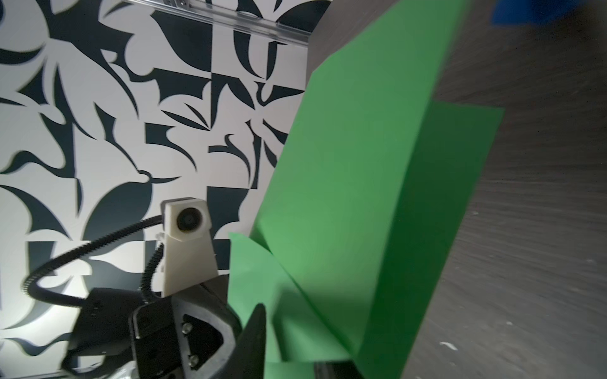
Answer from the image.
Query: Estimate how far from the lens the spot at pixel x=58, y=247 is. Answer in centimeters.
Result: 57.2
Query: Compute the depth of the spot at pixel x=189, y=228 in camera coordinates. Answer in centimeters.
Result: 18.9
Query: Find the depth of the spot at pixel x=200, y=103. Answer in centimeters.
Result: 64.4
